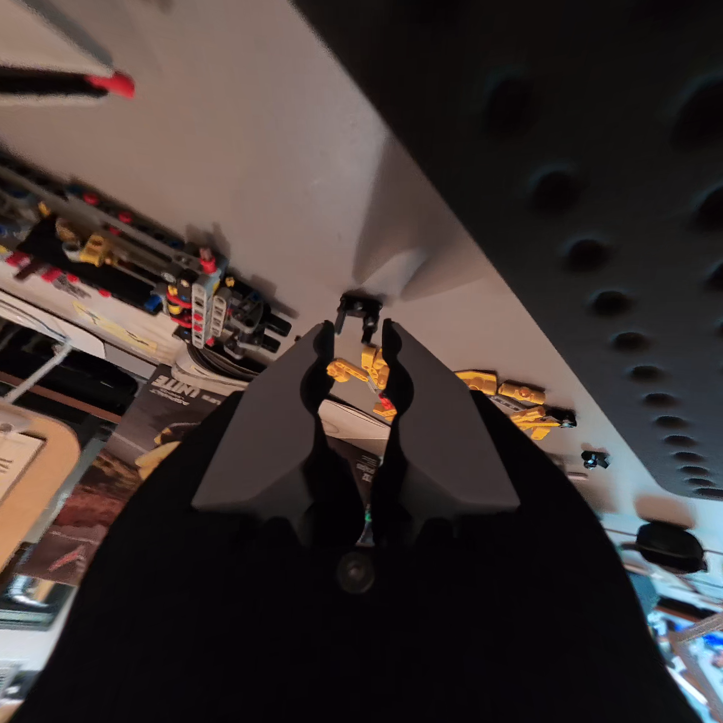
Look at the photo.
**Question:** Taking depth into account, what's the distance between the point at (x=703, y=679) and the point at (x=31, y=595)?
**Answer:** 469.1 centimetres

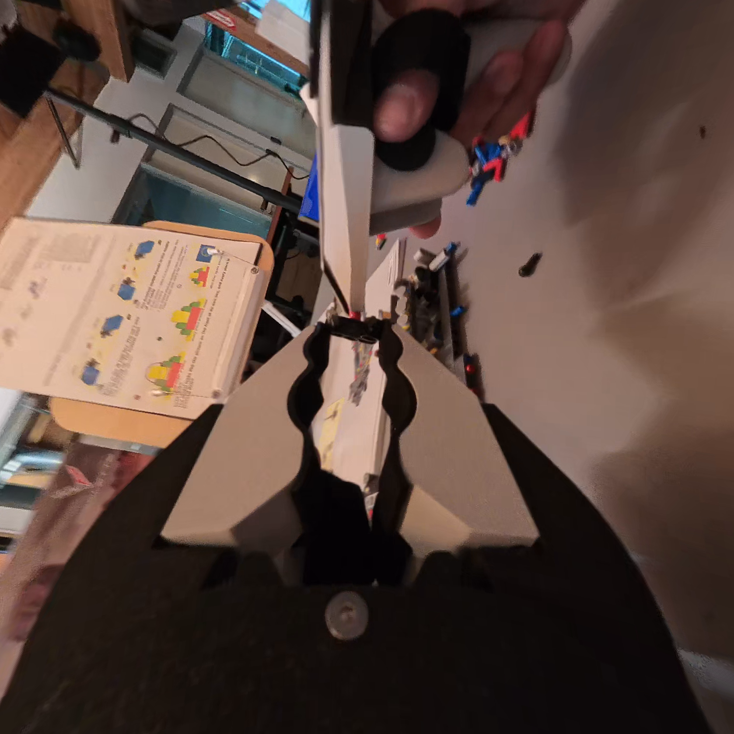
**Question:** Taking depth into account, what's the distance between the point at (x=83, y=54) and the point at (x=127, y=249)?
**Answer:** 457.9 centimetres

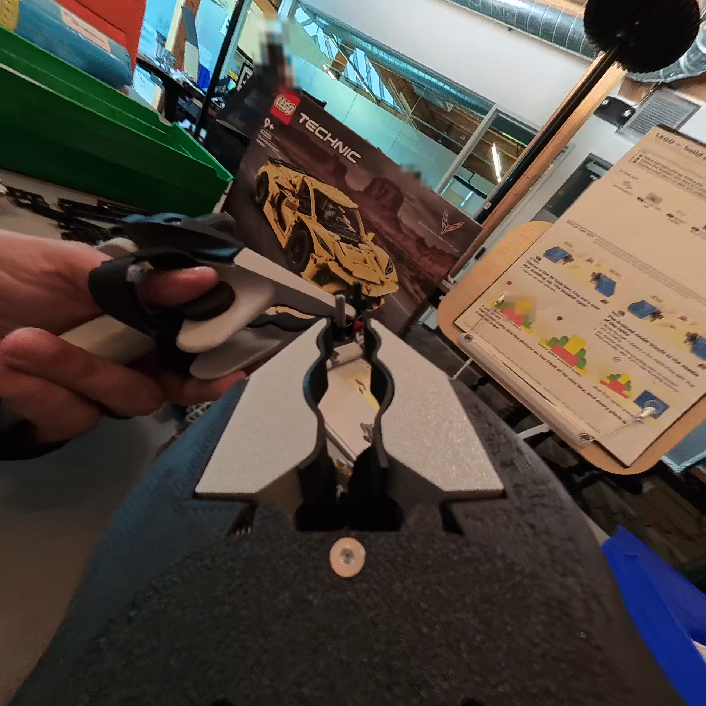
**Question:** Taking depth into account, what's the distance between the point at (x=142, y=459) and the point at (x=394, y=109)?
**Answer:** 546.5 centimetres

